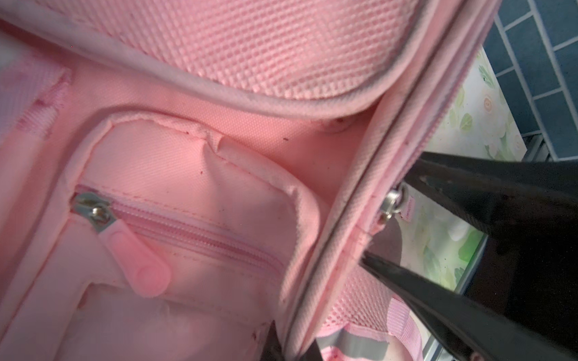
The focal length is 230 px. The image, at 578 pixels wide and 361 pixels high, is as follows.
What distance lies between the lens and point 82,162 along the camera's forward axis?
93 mm

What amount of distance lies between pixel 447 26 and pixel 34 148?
145 mm

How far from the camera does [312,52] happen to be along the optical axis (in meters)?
0.07

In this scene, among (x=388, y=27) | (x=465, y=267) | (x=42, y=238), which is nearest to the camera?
(x=388, y=27)

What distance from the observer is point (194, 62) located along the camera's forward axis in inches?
2.52

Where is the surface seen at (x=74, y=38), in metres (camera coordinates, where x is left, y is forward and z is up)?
(0.058, 0.064, 0.036)

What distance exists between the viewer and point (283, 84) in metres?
0.07

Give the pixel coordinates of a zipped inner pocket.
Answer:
(189, 235)

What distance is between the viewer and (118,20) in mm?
64

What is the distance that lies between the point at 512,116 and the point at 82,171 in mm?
590

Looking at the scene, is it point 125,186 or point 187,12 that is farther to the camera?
point 125,186

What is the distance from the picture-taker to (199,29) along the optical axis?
64 mm

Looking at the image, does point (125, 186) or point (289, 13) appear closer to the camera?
point (289, 13)

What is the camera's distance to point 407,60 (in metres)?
0.06

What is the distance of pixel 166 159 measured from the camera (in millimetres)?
97

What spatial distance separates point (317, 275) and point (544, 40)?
1.837 ft

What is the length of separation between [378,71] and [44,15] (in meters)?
0.09

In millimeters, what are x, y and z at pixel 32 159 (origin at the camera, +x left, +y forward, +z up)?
(98, 88, 7)
